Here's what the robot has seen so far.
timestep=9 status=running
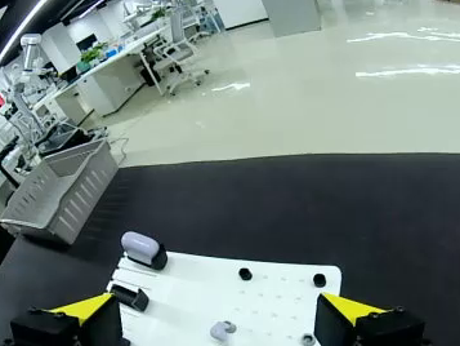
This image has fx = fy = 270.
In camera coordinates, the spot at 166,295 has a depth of 0.3 metres.
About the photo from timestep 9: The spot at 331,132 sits 1.6 metres from the camera.
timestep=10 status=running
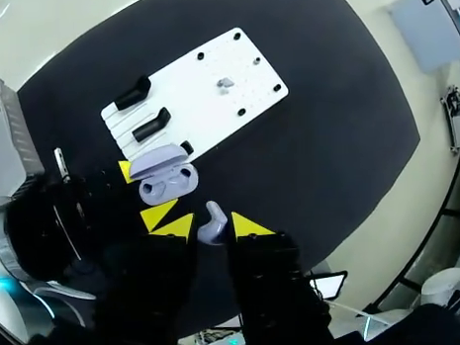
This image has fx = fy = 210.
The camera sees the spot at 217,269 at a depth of 0.4 metres.
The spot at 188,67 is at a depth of 0.3 metres.
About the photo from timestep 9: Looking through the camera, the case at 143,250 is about 0.3 metres away.
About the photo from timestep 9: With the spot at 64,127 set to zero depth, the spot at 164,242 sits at -2.1 metres.
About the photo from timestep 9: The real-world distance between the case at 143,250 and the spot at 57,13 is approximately 7.0 metres.
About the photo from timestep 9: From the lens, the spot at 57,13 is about 4.6 metres away.
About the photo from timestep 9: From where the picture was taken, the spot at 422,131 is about 1.3 metres away.
